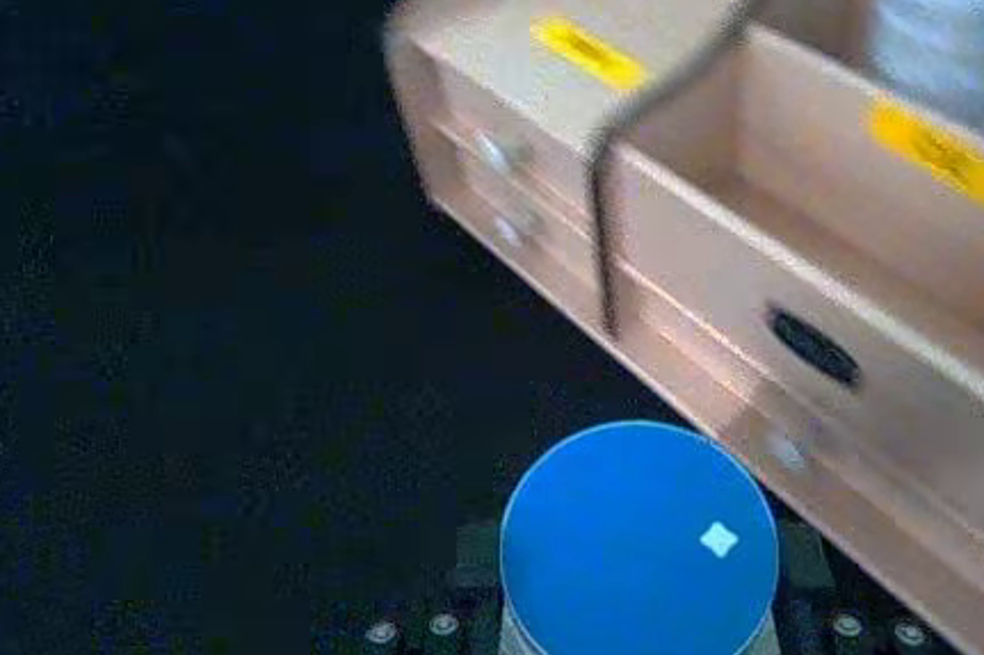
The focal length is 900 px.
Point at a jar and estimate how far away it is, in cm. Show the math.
Location: (638, 548)
Edge pixels: (498, 584), (777, 584)
Apparent size = 777 − 498 = 279 px
True size ≈ 4.5 cm
Distance from the camera = focal length × true size / apparent size = 900 × 4.5 / 279 = 14.5 cm
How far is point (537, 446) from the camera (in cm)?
30.3
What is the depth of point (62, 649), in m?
0.266
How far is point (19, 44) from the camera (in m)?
0.507
